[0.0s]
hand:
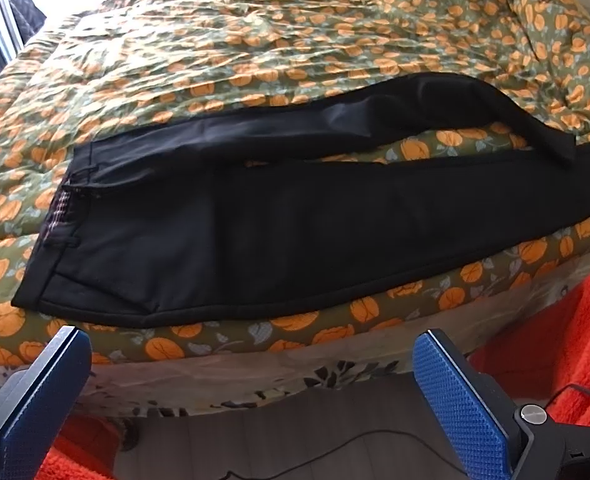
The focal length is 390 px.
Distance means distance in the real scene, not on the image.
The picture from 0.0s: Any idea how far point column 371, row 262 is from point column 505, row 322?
My estimate is 0.34 metres.

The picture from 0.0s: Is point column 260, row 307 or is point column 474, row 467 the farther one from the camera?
It would be point column 260, row 307.

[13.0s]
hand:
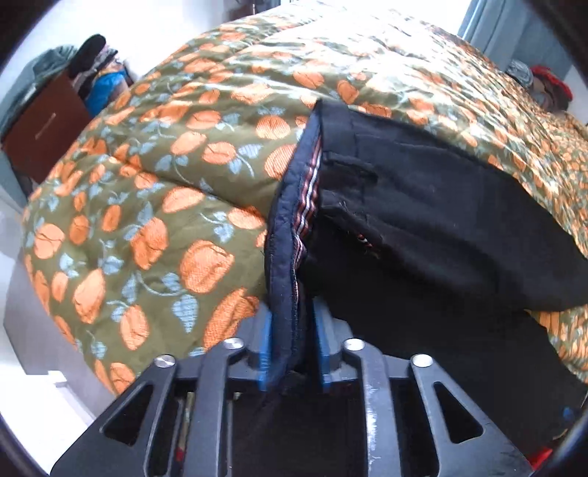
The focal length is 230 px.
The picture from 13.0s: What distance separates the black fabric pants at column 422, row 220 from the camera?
0.15 metres or so.

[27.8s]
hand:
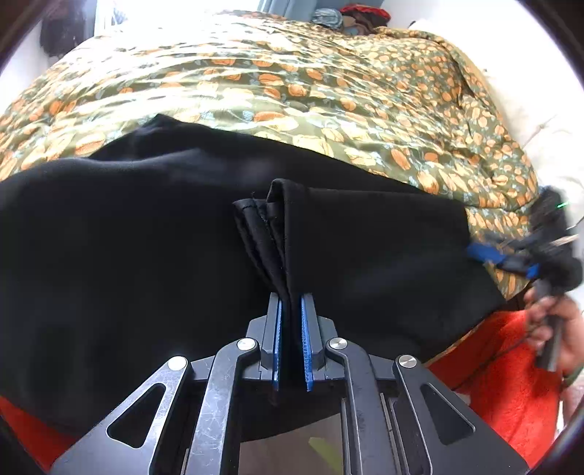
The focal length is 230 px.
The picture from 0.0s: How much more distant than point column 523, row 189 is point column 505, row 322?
It's 0.10 metres deeper.

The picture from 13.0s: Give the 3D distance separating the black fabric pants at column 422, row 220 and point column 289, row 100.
~0.20 metres

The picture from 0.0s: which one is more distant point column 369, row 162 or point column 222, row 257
It would be point column 369, row 162.

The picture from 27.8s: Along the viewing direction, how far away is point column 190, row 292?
The camera is 0.12 metres from point column 190, row 292.

